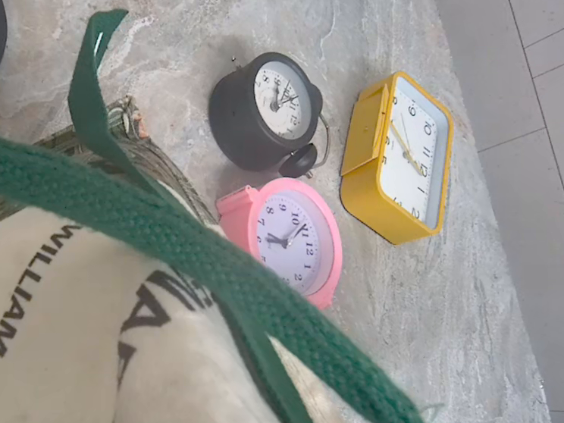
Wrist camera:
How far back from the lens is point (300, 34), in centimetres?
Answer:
57.1
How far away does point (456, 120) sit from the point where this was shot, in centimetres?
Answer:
74.3
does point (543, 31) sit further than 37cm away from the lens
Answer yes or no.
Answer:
yes
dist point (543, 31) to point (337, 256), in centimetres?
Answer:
42.8
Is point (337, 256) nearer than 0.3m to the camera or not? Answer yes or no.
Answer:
no
